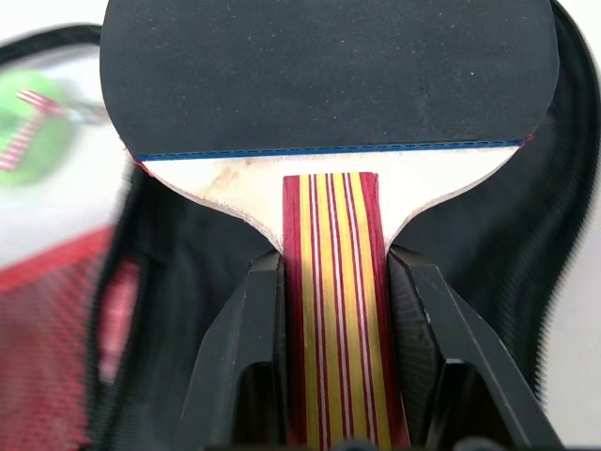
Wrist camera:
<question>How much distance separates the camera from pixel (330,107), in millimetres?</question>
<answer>109 mm</answer>
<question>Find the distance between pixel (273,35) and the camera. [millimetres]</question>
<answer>115 mm</answer>
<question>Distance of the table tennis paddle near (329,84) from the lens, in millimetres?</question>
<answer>111 mm</answer>
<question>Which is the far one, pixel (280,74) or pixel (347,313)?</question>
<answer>pixel (280,74)</answer>
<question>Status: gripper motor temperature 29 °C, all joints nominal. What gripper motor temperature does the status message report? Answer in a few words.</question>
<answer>29 °C</answer>
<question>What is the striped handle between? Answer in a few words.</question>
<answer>The gripper's two black fingers</answer>
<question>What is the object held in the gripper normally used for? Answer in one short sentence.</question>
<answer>It is used to hit the ball in table tennis.</answer>
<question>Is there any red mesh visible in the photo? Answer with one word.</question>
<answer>Yes</answer>
